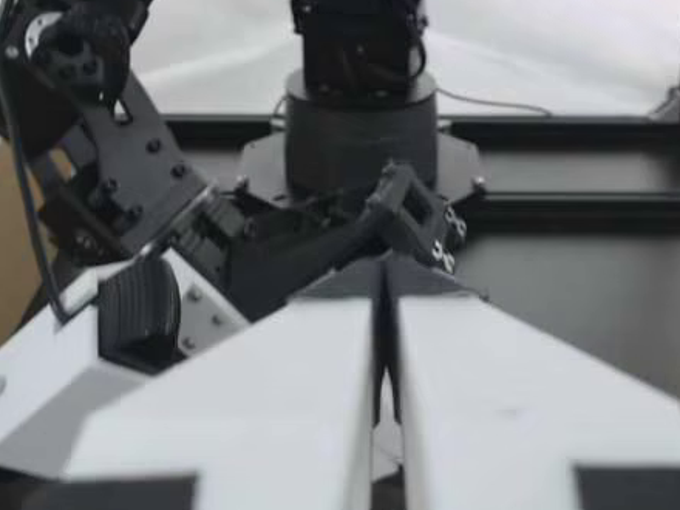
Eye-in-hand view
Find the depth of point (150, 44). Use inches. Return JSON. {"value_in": 41.2}
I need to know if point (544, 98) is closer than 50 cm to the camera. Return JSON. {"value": false}
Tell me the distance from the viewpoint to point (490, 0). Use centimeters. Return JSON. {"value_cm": 99.2}
